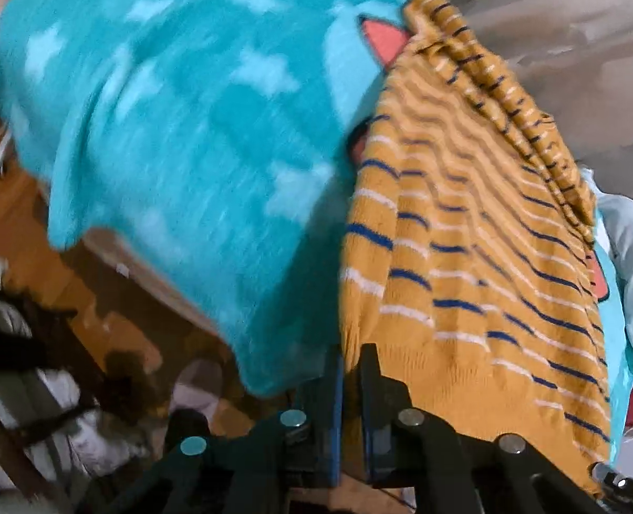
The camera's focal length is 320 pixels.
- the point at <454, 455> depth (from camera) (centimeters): 5.6
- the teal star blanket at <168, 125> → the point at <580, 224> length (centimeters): 51.2
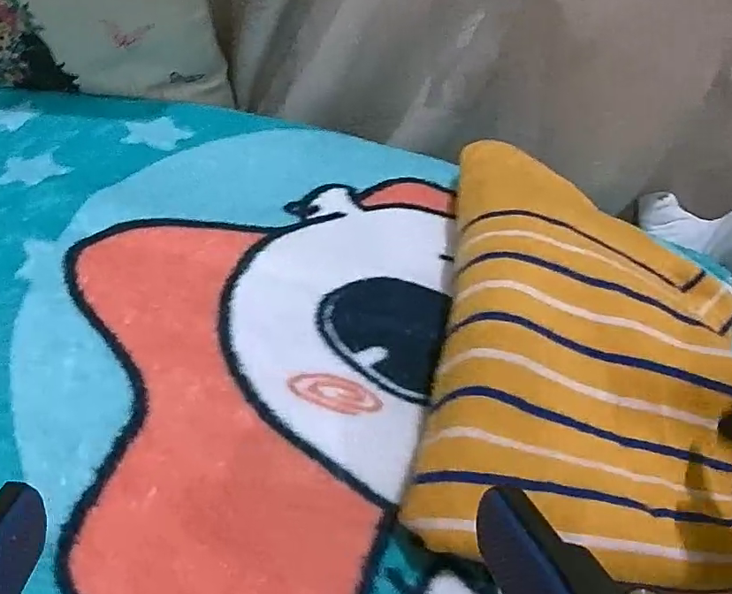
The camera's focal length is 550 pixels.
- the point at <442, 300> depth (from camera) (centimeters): 34.9
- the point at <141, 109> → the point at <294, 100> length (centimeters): 15.0
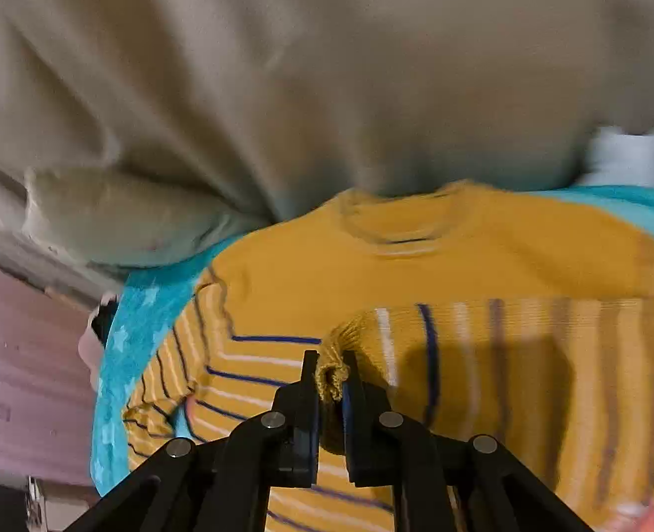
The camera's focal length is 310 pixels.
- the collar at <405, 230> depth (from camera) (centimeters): 23.1
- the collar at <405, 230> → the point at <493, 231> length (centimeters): 6.8
